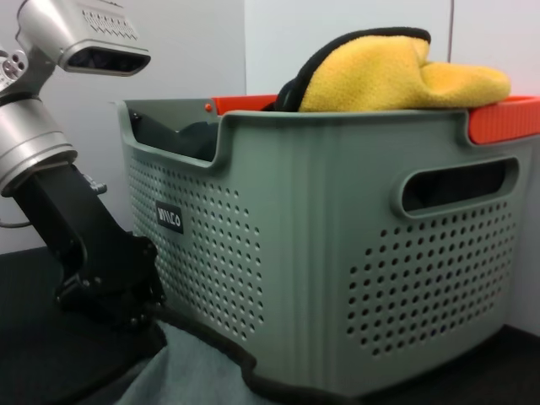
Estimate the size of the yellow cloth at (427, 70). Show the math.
Actual span ≈ 11.3 cm
Endpoints: (313, 75), (491, 68)
Span in the image = √((491 - 313)² + (75 - 68)²) = 178 px
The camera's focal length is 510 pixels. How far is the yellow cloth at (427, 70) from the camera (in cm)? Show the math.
Depth = focal length × actual span / span in the image = 510 × 11.3 / 178 = 32.4 cm
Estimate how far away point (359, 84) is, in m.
0.30
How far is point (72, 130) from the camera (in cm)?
68.1
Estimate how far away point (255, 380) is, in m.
0.34
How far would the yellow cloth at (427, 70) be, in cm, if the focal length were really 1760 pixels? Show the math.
Depth = focal length × actual span / span in the image = 1760 × 11.3 / 178 = 111.7 cm
